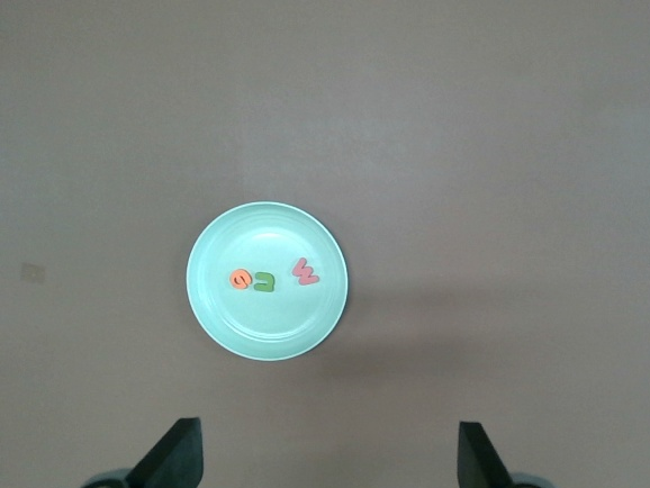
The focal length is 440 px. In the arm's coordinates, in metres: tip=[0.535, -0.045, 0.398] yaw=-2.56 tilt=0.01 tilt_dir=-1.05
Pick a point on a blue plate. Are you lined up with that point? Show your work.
Blue plate: pixel (265, 264)
Spot straight below the gripper: (351, 284)
Error right in the picture ~ -0.107 m
Error up in the picture ~ 0.026 m
Picture right, in the arm's axes = (cos(yaw), sin(yaw)) = (cos(-2.56), sin(-2.56)) = (-0.836, -0.549)
Picture up, in the arm's axes = (-sin(yaw), cos(yaw)) = (0.549, -0.836)
Move = error right * picture right + error up * picture up = -0.107 * (-0.836, -0.549) + 0.026 * (0.549, -0.836) = (0.104, 0.037) m
Goal = tip + move = (0.535, -0.045) + (0.104, 0.037) = (0.639, -0.008) m
Distance to move = sqrt(0.104**2 + 0.037**2) = 0.110 m
Lined up (within 0.02 m)? 0.110 >= 0.02, so no
